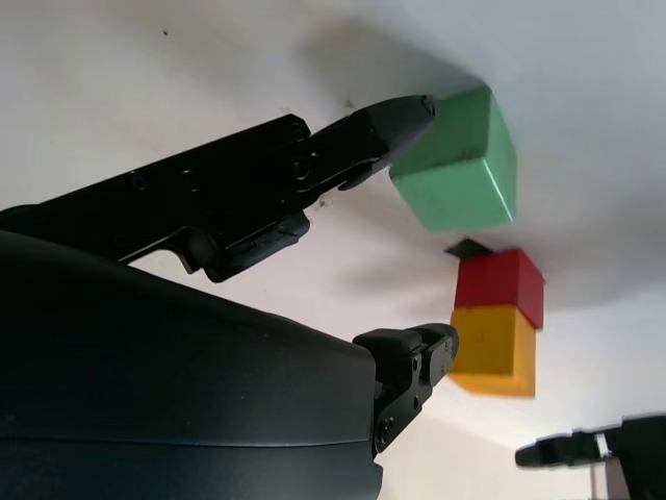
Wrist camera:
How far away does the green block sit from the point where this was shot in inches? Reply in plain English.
Its depth is about 6.8 inches.
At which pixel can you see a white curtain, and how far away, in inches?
No white curtain in view, so I can't say.
